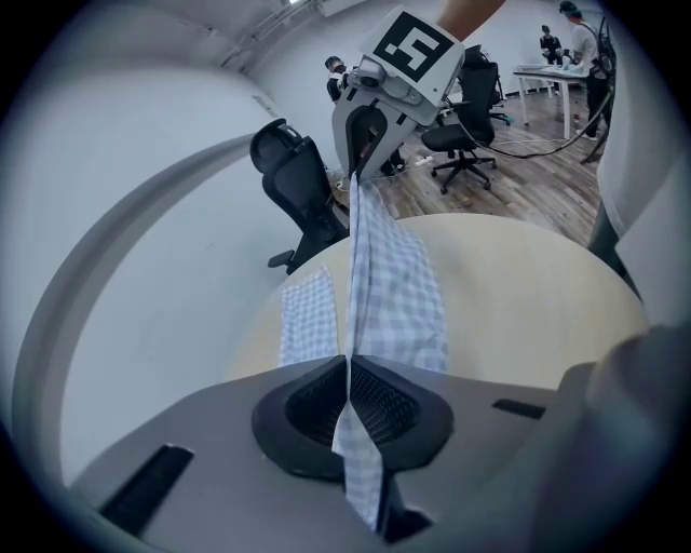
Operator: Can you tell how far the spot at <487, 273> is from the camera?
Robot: Approximately 0.2 metres.
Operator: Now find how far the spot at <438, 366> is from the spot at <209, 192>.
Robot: Approximately 1.5 metres.
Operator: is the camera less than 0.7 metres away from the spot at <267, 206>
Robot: No.
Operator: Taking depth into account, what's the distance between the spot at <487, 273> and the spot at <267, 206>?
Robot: Approximately 1.6 metres.
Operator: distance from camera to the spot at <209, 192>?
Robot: Approximately 0.9 metres.
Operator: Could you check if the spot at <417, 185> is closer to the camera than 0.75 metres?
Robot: No.
